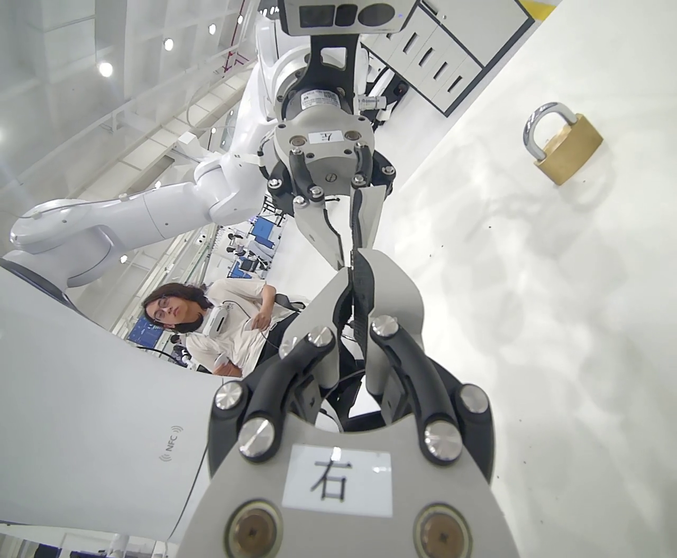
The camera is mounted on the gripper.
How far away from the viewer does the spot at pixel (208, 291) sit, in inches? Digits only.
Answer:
58.7
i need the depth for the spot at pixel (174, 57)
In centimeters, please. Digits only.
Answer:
401.9
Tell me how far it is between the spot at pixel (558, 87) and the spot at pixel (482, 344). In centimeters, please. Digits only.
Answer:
25.6
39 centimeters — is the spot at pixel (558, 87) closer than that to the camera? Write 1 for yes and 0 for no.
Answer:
1
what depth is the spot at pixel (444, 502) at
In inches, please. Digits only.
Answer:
1.8
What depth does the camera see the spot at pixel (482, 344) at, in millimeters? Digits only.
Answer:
205
